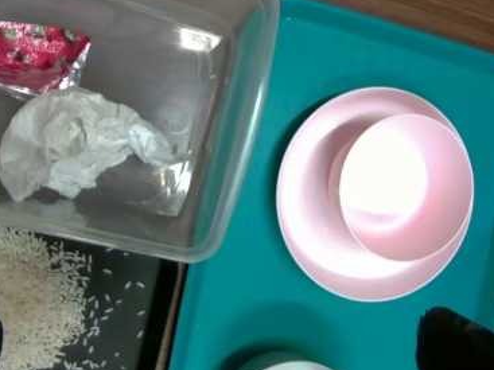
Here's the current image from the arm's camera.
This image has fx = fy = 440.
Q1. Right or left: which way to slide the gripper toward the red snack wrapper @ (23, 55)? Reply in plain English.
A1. To line up with the red snack wrapper @ (23, 55), the gripper must shift left.

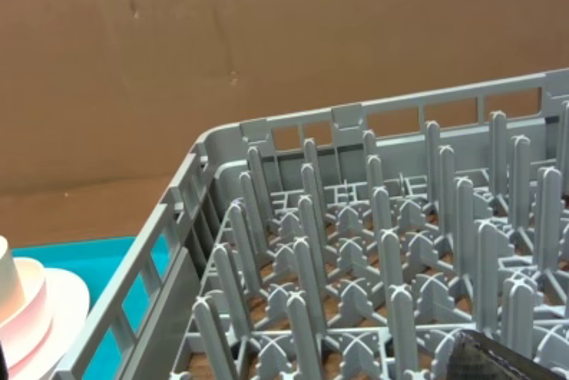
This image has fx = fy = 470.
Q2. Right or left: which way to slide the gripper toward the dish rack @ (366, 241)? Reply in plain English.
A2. To line up with the dish rack @ (366, 241), the gripper must shift right.

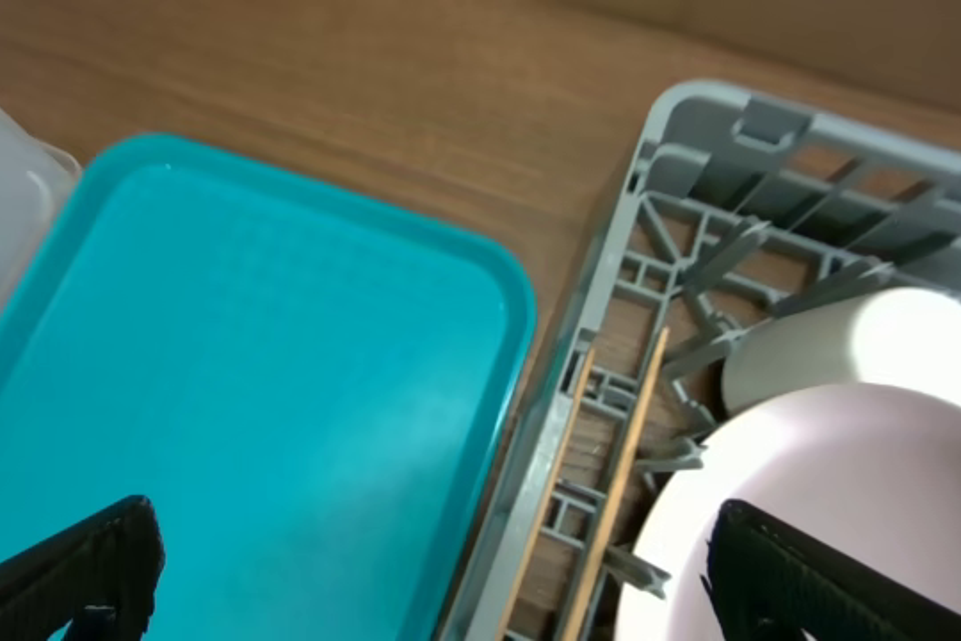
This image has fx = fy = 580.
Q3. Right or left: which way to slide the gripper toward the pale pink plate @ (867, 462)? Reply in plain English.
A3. To line up with the pale pink plate @ (867, 462), the gripper must shift right.

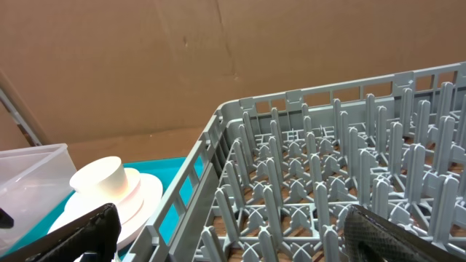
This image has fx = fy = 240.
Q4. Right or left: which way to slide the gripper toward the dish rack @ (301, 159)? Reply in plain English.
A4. To line up with the dish rack @ (301, 159), the gripper must shift right.

